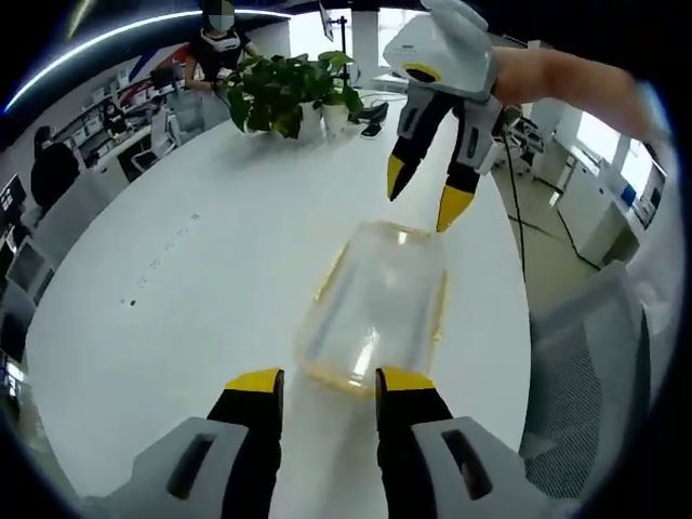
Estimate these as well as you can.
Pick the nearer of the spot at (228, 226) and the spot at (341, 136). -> the spot at (228, 226)
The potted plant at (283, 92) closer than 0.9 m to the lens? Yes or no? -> yes
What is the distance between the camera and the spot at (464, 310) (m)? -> 0.259 m
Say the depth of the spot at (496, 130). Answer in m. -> 0.131 m
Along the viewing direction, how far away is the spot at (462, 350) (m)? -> 0.226 m
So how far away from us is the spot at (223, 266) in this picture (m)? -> 0.311 m
